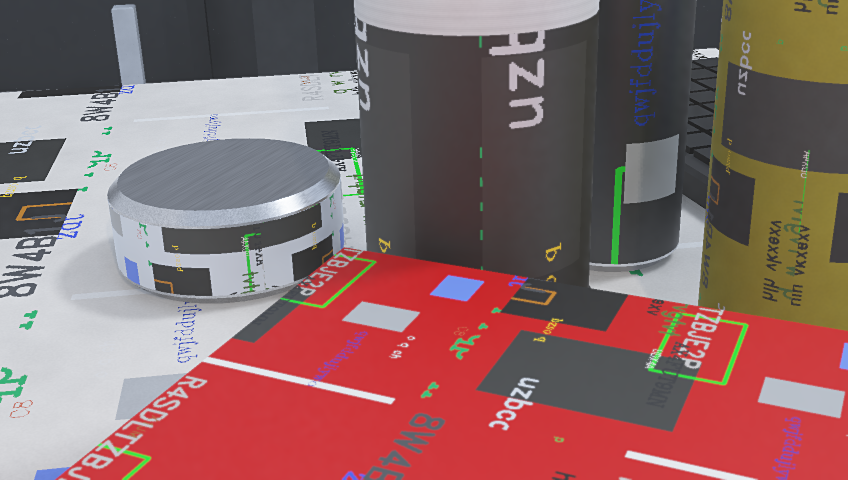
In the comparison between the spot at pixel x=759, y=127 and the can at pixel x=226, y=219, the closer to the camera is the spot at pixel x=759, y=127.
Straight-line distance, the can at pixel x=226, y=219 to the spot at pixel x=652, y=261: 15.2 cm.
From the spot at pixel x=562, y=382 to the spot at pixel x=107, y=162 it is 36.8 cm.
Measured from the camera, the spot at pixel x=299, y=259 is 38.0 cm away.
